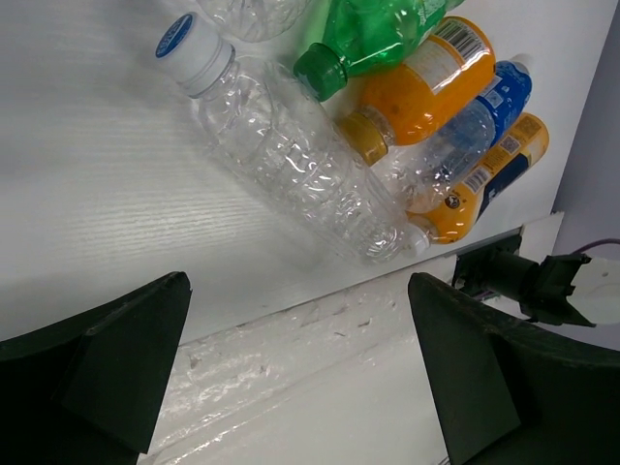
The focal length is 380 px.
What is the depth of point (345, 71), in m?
0.229
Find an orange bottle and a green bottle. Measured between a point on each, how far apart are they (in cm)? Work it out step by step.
Orange bottle: at (410, 101), depth ≈ 25.9 cm
Green bottle: at (371, 34), depth ≈ 22.9 cm
Offset in the image plane ≈ 4.3 cm
Depth offset = 25.9 - 22.9 = 3.0 cm
Distance = sqrt(offset in the image plane^2 + depth offset^2) = sqrt(4.3^2 + 3.0^2) = 5.2 cm
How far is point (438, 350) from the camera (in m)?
0.119
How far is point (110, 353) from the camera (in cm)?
9.4
